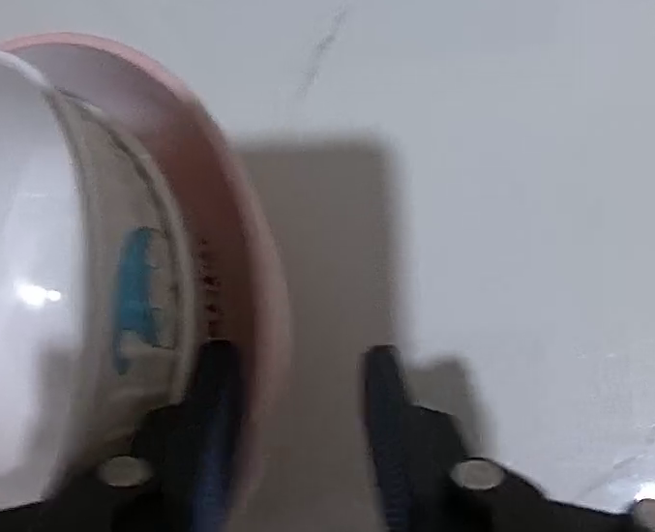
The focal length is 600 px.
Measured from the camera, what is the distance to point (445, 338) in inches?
6.88

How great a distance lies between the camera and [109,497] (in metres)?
0.072

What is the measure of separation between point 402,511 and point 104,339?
0.170ft

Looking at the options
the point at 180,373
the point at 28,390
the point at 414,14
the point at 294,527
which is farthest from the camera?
the point at 414,14

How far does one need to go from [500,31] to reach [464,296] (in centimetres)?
9.2

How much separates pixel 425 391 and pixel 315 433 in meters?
0.036

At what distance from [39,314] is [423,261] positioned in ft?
0.378

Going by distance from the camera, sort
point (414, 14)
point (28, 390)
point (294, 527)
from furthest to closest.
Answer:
point (414, 14), point (294, 527), point (28, 390)

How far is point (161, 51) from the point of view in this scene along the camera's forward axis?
0.718 ft

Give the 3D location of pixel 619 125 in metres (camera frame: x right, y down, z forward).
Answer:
(0.095, -0.043, 0.172)

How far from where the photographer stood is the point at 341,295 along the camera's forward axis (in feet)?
0.605

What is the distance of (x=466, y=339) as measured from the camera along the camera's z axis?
17.3cm

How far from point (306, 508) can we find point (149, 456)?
0.105m

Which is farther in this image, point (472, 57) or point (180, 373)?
point (472, 57)

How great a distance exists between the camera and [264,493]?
179 millimetres

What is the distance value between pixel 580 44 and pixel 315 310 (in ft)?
0.413

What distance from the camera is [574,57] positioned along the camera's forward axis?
179 millimetres

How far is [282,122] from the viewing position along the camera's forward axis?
0.200 metres

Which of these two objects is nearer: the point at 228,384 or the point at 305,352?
the point at 228,384

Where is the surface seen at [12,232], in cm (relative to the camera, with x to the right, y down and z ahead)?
(-8.7, -0.8, 14.9)

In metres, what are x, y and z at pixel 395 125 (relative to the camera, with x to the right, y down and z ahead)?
(0.022, -0.046, 0.190)

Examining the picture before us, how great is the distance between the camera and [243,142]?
0.663 ft

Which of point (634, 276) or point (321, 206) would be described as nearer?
point (634, 276)
